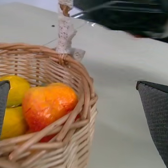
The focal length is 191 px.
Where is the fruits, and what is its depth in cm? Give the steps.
Location: (47, 104)
Endpoints: (23, 116), (70, 87)
Size in pixels = √((70 − 23)² + (116 − 87)²) = 55 px
Real size ≈ 5.5 cm
Distance from the camera = focal length × real size / size in pixels = 191 × 5.5 / 55 = 19.1 cm
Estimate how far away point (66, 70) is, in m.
0.249
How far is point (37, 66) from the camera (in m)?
0.283
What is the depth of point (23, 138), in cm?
12.5
